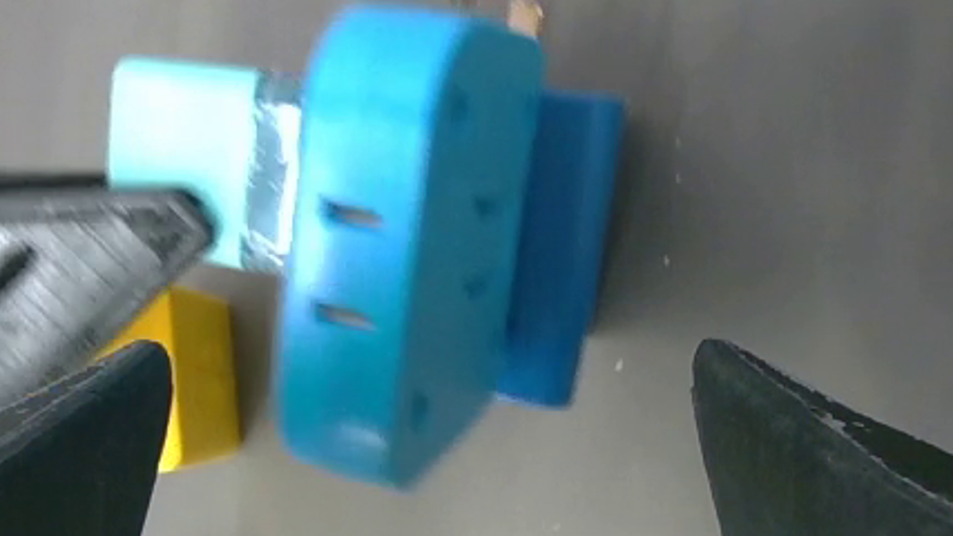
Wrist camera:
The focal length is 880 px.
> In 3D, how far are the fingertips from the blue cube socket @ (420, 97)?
0.047 metres
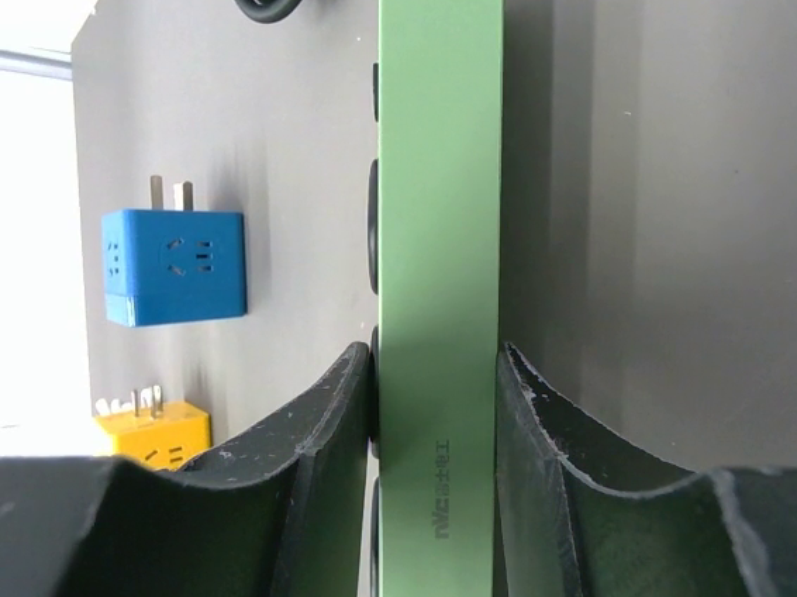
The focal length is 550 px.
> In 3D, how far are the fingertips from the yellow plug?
0.277 metres
